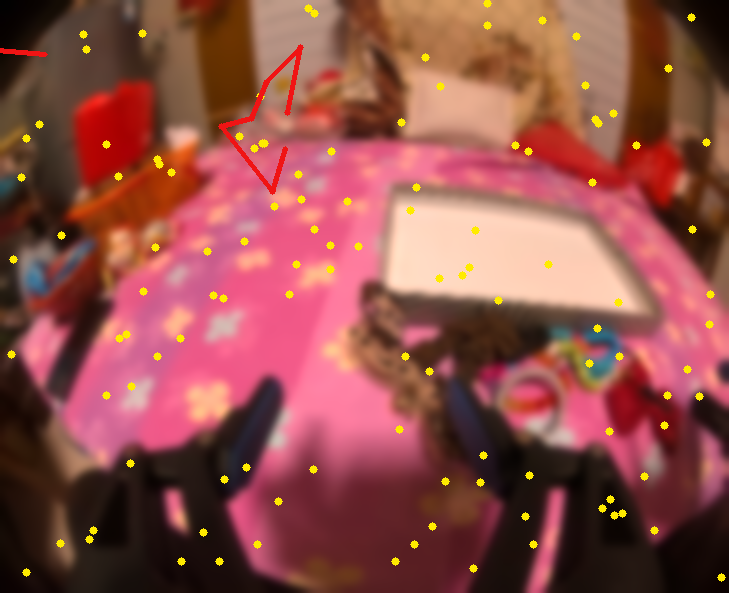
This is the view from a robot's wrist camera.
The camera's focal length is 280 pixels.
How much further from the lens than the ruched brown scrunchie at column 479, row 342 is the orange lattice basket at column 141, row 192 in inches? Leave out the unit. 6.9
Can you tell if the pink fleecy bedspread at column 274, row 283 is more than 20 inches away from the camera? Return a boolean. False
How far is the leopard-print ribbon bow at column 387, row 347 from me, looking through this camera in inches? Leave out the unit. 7.1
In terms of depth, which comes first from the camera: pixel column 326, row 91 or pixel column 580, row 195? pixel column 580, row 195
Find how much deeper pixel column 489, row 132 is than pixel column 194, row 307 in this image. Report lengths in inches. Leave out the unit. 19.9
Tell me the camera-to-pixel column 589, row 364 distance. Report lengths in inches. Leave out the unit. 6.8
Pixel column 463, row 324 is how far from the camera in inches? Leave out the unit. 7.7
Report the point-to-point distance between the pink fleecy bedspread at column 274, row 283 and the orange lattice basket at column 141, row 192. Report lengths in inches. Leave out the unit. 14.3
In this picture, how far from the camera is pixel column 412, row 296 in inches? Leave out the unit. 7.9
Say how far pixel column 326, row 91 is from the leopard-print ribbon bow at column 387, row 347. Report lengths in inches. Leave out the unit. 43.7
